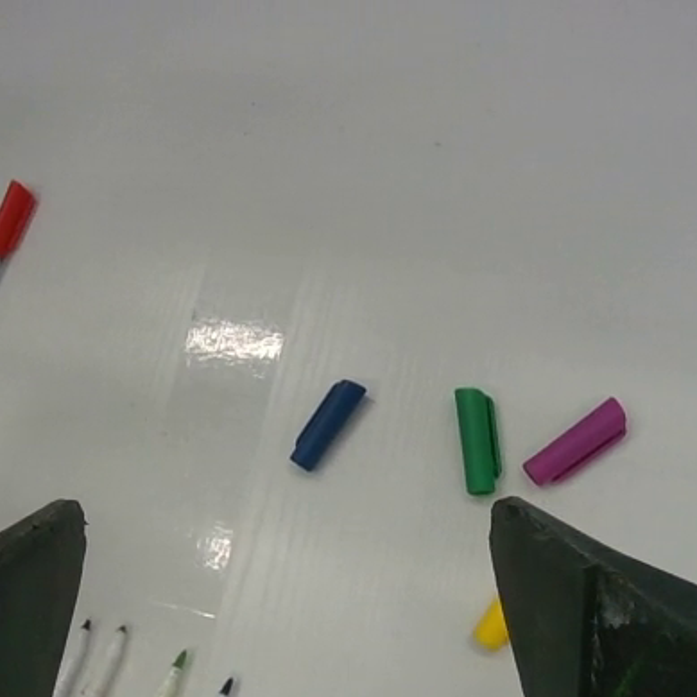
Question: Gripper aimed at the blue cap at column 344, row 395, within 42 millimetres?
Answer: No

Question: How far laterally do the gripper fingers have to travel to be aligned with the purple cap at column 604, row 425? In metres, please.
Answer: Right 0.117 metres

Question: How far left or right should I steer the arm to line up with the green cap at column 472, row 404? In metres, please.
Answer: Right 0.071 metres

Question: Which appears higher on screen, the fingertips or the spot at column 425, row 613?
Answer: The fingertips

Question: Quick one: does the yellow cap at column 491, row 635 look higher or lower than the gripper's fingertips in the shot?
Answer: Lower

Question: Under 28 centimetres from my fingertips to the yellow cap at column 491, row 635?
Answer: Yes

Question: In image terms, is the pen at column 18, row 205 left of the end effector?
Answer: Yes

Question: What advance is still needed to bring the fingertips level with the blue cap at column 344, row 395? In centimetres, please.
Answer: 11.4 centimetres

